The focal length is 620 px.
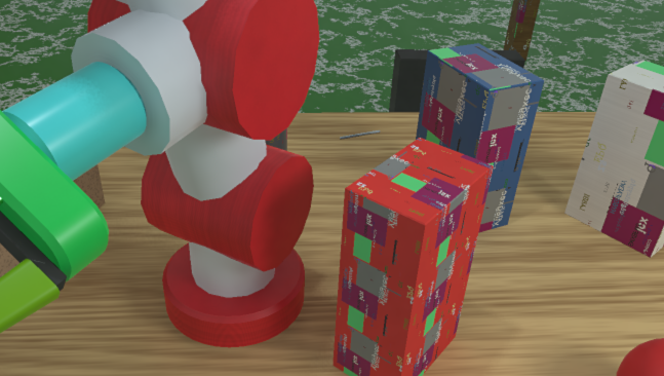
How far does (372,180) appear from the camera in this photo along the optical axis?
0.409 meters

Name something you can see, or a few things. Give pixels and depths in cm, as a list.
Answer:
- box (405, 264): 39.5 cm

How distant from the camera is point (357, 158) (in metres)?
0.766

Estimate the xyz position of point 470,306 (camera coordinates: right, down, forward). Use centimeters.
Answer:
(12.4, 10.6, 55.8)

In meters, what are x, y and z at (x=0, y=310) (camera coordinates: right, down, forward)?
(-0.133, 0.049, 0.248)

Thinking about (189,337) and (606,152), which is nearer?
(189,337)

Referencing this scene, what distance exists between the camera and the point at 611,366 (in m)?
0.507

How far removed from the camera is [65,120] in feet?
0.929

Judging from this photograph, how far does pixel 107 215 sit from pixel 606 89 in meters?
0.514

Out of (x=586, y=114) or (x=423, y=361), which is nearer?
(x=423, y=361)

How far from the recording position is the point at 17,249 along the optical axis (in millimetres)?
263

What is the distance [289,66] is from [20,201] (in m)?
0.169

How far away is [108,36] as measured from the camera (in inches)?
11.98

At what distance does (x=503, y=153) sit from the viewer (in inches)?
23.66

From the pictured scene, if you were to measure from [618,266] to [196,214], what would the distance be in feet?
1.370

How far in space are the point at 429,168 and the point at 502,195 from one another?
0.775ft

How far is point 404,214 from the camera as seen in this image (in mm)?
379

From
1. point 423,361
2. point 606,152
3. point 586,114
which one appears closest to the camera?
point 423,361
